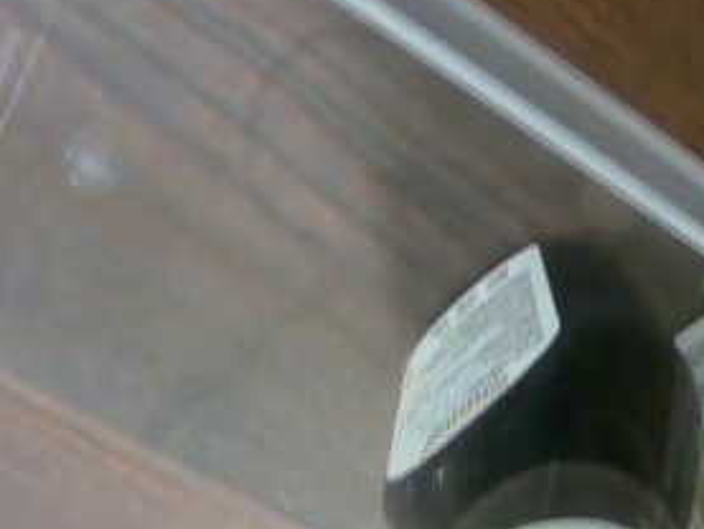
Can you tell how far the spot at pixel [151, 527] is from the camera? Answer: The depth is 8.2 in.
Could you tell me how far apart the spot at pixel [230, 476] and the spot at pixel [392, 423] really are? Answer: approx 1.6 in
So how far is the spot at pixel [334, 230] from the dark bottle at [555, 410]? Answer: approx 3.4 in
